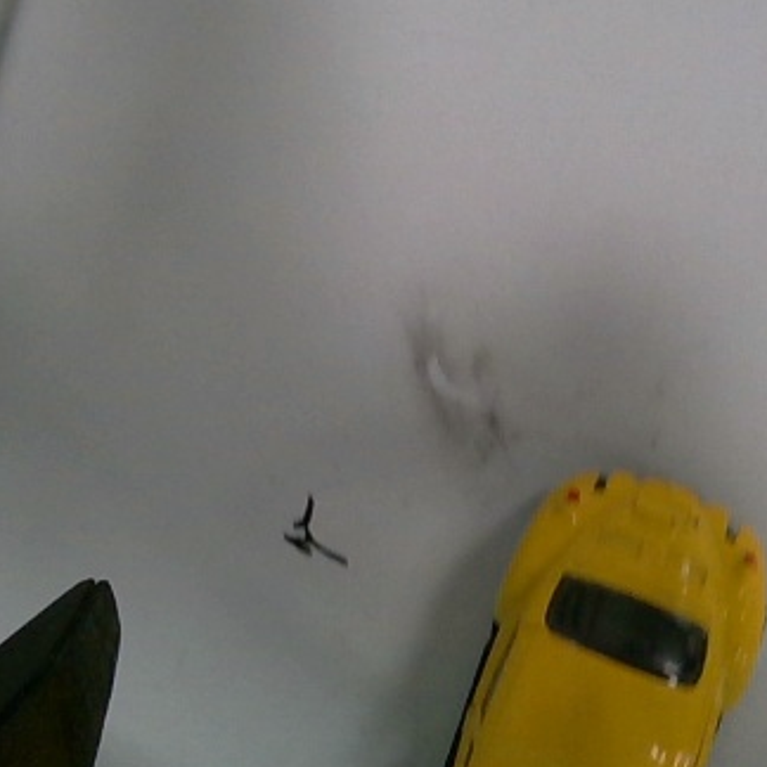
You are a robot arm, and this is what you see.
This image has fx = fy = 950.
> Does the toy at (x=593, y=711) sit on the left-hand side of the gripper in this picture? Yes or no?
no
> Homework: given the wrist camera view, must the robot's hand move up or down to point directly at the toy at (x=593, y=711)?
down
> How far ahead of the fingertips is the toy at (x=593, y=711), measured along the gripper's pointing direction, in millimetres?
28 millimeters
